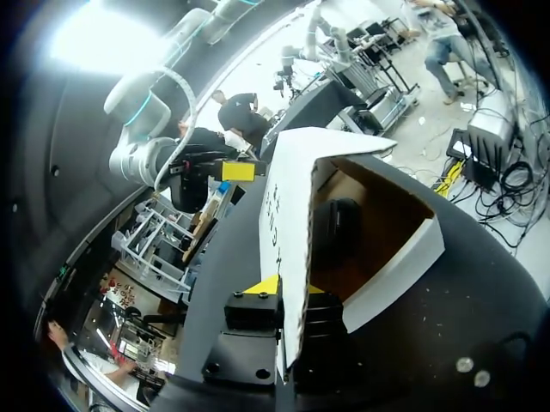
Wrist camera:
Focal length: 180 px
Checking: how far is the spot at pixel x=157, y=342 from my camera right now?
[A] 2.81 metres
[B] 1.58 metres
A
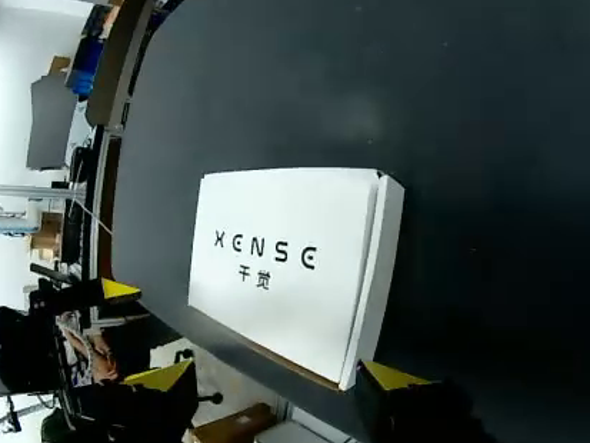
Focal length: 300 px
Checking: how far is the spot at pixel x=462, y=102 from my camera right now?
[A] 0.03 metres
[B] 0.17 metres
[C] 0.10 metres
[D] 0.05 metres
B
